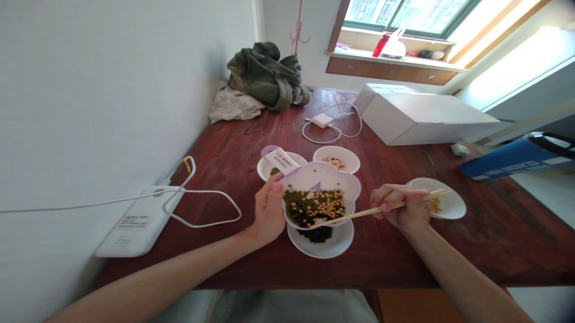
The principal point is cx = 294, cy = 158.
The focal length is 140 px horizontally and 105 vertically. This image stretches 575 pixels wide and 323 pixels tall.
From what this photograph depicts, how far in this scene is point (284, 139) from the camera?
1.541 ft

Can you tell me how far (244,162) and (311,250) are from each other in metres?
0.293

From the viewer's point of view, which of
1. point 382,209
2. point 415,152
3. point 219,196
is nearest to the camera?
point 382,209

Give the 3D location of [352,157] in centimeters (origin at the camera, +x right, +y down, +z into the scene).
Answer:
(15.6, -0.4, 38.2)

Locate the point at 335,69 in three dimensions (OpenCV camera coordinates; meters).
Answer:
(0.441, -1.287, 1.547)

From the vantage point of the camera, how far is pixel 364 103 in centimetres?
57.0

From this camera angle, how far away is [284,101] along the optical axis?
0.512 meters

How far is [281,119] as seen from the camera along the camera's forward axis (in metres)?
0.544

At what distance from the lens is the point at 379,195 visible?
0.728 feet

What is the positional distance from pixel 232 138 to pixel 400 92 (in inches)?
25.66

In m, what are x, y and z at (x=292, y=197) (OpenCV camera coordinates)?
(-0.004, 0.090, 0.253)

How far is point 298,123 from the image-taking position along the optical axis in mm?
536

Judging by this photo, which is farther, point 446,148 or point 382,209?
point 446,148

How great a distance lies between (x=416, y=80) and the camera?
165.7cm

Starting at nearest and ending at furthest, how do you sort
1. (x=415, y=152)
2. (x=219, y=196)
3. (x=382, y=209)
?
(x=382, y=209)
(x=219, y=196)
(x=415, y=152)

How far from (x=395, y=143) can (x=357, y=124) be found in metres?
0.174

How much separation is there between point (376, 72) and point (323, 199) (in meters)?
2.048

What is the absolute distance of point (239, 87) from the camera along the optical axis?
1.668 ft

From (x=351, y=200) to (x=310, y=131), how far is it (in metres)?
0.356

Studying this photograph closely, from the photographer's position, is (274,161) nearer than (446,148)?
Yes

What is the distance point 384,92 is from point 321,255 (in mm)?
680

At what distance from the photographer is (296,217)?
0.784ft

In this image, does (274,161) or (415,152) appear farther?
(415,152)
